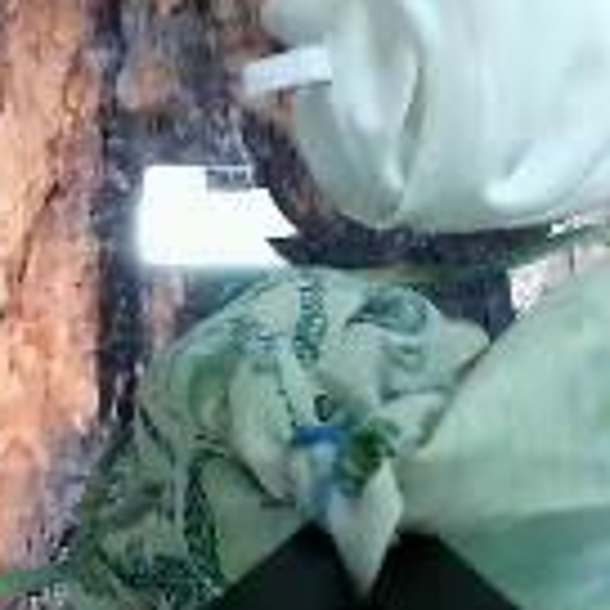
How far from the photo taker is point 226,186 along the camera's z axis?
1.662 ft

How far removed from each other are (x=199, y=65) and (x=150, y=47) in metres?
0.024

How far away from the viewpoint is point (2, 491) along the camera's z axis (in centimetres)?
44.9

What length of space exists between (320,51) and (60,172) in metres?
0.128

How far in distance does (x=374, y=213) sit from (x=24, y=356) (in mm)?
174

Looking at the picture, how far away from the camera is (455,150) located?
0.497m

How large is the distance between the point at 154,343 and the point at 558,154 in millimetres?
209

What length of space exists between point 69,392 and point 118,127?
4.91 inches

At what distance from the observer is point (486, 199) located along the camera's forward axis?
19.82 inches

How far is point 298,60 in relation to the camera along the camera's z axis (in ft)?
1.581

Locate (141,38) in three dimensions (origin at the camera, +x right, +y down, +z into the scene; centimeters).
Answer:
(-7.6, -12.5, 51.6)

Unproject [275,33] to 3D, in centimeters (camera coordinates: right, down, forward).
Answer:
(-1.4, -12.8, 51.7)

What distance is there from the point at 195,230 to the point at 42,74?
3.88 inches

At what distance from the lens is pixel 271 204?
51.1cm

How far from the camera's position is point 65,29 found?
0.508 meters

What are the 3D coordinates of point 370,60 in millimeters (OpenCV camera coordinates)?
(29, -109, 489)

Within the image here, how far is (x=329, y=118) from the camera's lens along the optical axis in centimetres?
49.3

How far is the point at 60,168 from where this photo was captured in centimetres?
49.0
